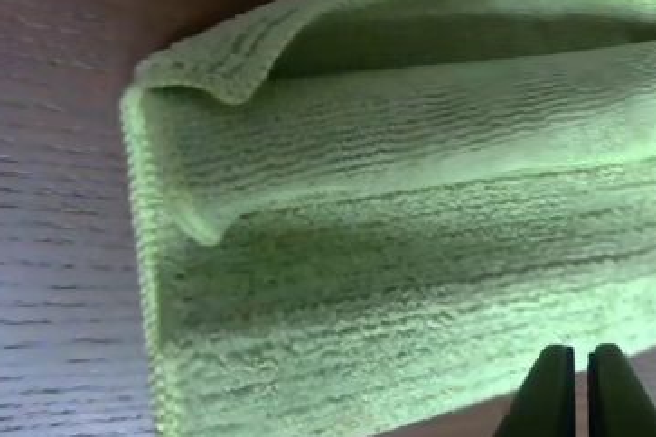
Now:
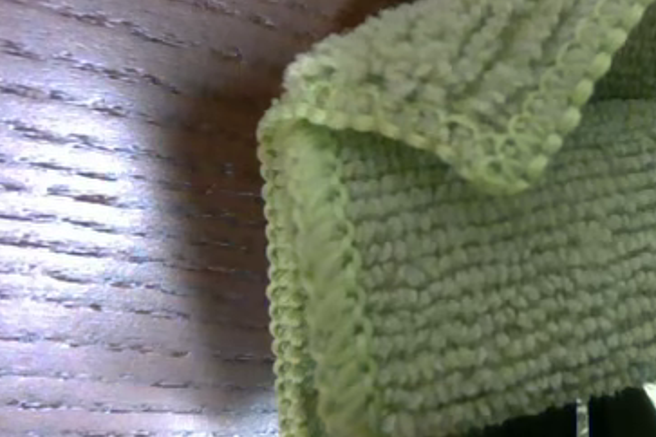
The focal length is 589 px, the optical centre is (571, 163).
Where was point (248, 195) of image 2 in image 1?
[114, 173]
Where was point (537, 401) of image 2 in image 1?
on the gripper
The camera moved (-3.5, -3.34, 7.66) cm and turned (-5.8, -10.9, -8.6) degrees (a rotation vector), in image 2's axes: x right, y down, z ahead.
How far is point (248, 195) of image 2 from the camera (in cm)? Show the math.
Same point in image 1: (114, 173)
Lens distortion: too large to triangulate
Depth by eye ≈ 8.9 cm
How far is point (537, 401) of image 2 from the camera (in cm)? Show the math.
Same point in image 1: it moves with the camera, so can't triangulate
Depth by eye ≈ 6.2 cm
